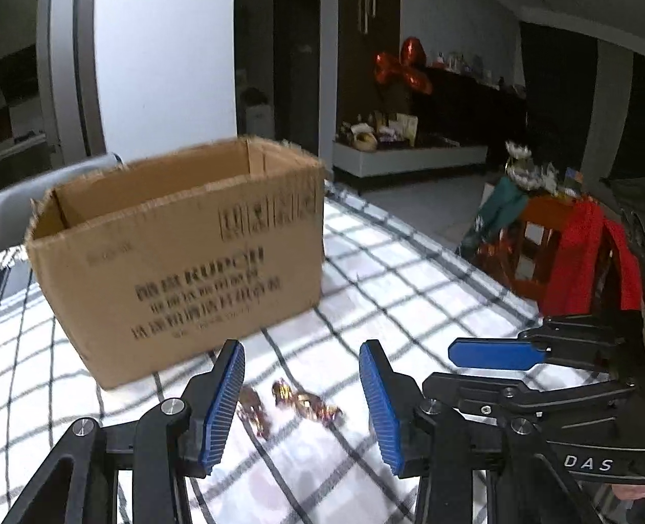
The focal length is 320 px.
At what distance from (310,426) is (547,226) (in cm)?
57.5

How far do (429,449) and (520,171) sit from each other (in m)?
2.168

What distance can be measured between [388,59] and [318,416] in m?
2.725

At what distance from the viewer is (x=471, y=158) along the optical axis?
9.842ft

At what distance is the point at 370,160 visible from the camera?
2.267 m

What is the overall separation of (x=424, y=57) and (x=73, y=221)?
9.886ft

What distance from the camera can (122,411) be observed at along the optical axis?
20.0 cm

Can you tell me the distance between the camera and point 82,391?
206 mm

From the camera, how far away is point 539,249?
0.529 meters

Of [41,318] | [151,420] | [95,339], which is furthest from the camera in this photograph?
[41,318]

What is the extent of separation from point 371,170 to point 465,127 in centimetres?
156.9

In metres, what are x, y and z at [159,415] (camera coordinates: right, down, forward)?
(-0.042, 0.041, 0.067)

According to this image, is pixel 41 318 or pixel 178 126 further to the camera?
pixel 178 126

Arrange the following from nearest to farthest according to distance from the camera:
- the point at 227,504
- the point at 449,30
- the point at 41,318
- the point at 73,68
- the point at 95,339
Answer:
the point at 227,504
the point at 95,339
the point at 41,318
the point at 73,68
the point at 449,30

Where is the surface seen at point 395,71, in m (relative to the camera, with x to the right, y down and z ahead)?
(0.629, -1.581, 2.235)

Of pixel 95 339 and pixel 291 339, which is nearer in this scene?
pixel 95 339

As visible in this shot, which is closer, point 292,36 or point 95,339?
point 95,339

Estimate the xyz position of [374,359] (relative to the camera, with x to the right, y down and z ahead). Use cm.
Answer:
(1.8, 3.3, 10.3)

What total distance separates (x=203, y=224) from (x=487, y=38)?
14.064 ft

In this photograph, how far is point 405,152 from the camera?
7.946ft

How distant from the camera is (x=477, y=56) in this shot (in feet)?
9.158

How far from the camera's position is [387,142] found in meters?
2.343

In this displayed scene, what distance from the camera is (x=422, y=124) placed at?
8.821 ft
